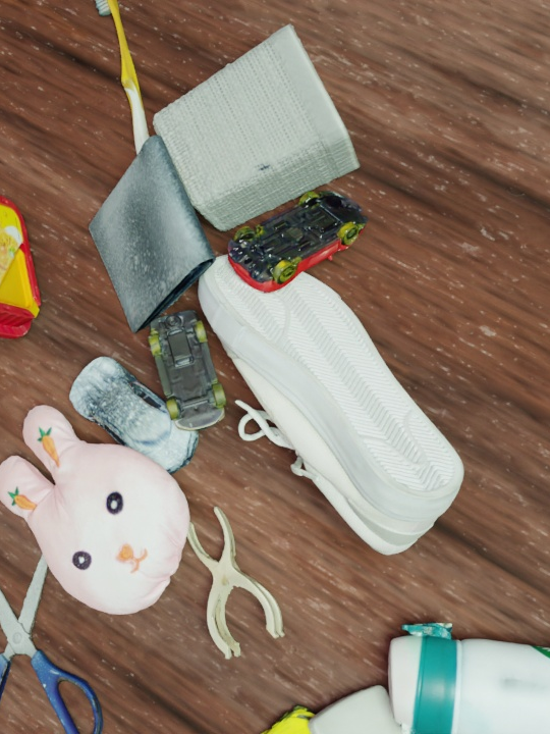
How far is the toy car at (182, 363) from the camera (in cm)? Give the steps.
Edges: (169, 314), (204, 428)
True size ≈ 8.6 cm
Size in pixels = sqrt((204 - 169)^2 + (428 - 314)^2) = 119 px
Focal length ≈ 930 px
Depth = focal length * true size / size in pixels = 930 * 8.6 / 119 = 67.2 cm
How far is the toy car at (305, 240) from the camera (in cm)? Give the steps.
Edges: (235, 272), (352, 202)
True size ≈ 9.6 cm
Size in pixels = sqrt((352 - 235)^2 + (272 - 202)^2) = 136 px
Depth = focal length * true size / size in pixels = 930 * 9.6 / 136 = 65.6 cm
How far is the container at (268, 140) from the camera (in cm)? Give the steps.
Edges: (177, 172), (329, 95)
True size ≈ 12.0 cm
Size in pixels = sqrt((329 - 177)^2 + (172 - 95)^2) = 170 px
Depth = focal length * true size / size in pixels = 930 * 12.0 / 170 = 65.6 cm
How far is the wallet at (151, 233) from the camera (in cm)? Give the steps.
Edges: (158, 136), (133, 331)
True size ≈ 14.0 cm
Size in pixels = sqrt((158 - 133)^2 + (331 - 136)^2) = 197 px
Depth = focal length * true size / size in pixels = 930 * 14.0 / 197 = 66.1 cm
